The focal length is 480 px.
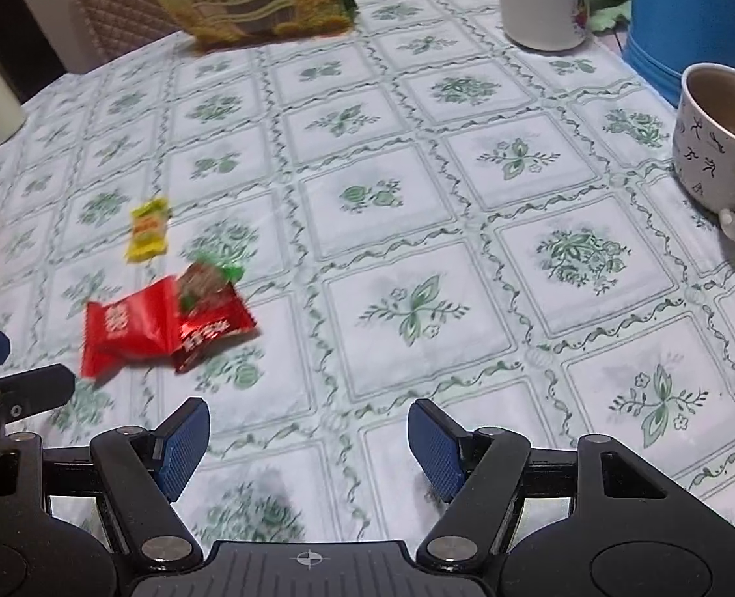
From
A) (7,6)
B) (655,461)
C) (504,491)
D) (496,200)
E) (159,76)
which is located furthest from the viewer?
(7,6)

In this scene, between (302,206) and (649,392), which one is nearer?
(649,392)

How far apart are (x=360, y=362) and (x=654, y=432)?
147 mm

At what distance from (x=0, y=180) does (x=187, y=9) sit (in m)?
0.286

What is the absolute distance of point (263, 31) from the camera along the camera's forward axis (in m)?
0.441

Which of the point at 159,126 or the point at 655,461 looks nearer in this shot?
the point at 655,461

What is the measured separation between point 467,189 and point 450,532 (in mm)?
249

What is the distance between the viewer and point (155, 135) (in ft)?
1.285

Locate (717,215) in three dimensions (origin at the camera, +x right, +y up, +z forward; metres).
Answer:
(0.219, 0.049, 0.241)

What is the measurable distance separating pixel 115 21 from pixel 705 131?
3.968 ft

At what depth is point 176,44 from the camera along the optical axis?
0.507 meters

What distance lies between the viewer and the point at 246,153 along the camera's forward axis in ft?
1.134

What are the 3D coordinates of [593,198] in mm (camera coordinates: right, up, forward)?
(137, 59, 266)

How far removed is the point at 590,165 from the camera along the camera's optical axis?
0.282 metres

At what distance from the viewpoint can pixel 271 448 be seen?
0.218m

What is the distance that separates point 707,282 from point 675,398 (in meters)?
0.074

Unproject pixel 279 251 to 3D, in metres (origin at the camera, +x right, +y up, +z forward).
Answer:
(-0.052, 0.028, 0.285)

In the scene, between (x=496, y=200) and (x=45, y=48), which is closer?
(x=496, y=200)

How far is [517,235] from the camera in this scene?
0.860 feet

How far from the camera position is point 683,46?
0.269m

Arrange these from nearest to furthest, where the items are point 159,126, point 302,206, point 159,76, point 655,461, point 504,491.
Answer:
point 504,491 → point 655,461 → point 302,206 → point 159,126 → point 159,76

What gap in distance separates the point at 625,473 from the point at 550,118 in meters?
0.294

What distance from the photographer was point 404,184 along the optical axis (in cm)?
29.8
